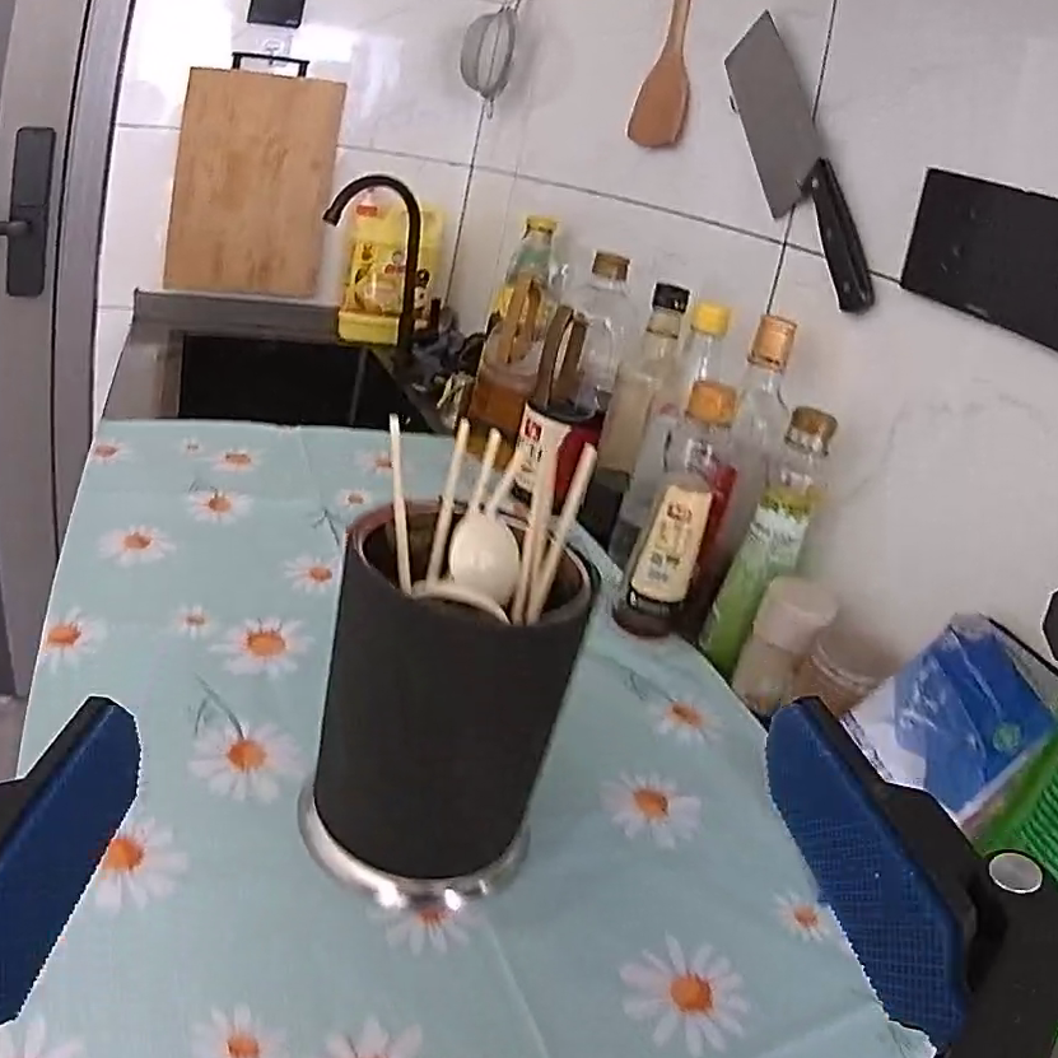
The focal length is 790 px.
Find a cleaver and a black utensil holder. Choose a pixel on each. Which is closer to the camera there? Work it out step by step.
Cleaver: at (775, 111), depth: about 57.3 cm
Black utensil holder: at (443, 703), depth: about 29.4 cm
Compare the depths: 29.4 < 57.3
Closer: black utensil holder
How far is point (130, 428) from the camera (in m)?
0.788
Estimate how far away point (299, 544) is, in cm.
63.8
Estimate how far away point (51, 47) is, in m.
0.984
